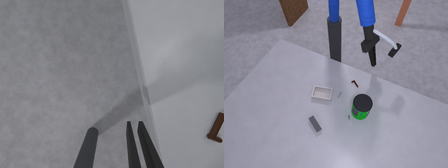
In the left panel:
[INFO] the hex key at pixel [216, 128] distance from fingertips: 12.4 cm.
